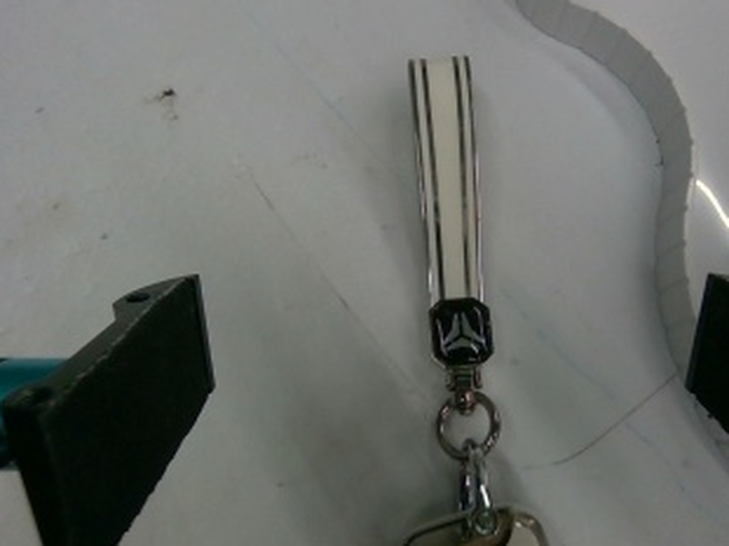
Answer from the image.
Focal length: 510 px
**What is the distance between the camera and pixel (690, 263) (centimeters)?**
12.6 centimetres.

**Can you see a keychain?**
Yes.

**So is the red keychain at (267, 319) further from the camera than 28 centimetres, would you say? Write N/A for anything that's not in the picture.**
N/A

